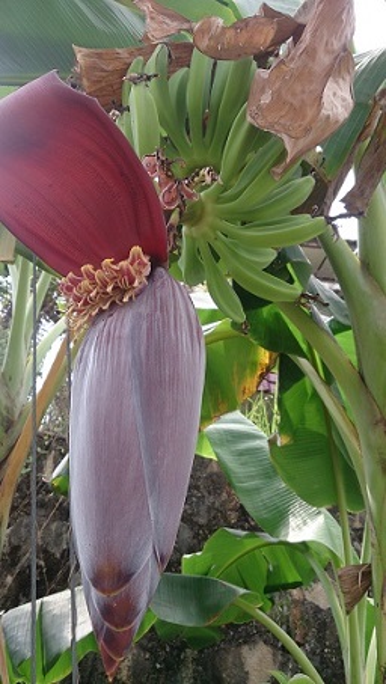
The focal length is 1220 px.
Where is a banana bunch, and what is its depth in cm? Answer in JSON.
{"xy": [232, 184], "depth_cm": 137.9}
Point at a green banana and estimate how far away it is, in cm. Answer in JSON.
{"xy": [166, 101], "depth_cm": 139.1}
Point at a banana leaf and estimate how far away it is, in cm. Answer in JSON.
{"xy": [267, 487], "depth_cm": 231.8}
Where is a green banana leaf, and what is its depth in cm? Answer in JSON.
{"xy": [311, 446], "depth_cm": 215.6}
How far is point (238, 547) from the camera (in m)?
2.362
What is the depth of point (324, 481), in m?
2.152
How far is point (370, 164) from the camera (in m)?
1.453
